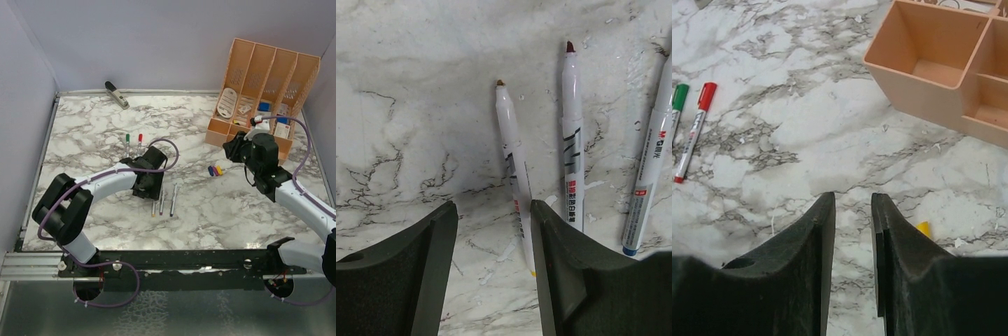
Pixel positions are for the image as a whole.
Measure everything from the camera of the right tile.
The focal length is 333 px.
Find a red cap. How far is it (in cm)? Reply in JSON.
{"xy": [707, 95], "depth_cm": 44.3}
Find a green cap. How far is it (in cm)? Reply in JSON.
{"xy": [679, 97], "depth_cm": 46.2}
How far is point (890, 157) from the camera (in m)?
0.33
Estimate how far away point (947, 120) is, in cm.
29.8
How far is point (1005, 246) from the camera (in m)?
0.27
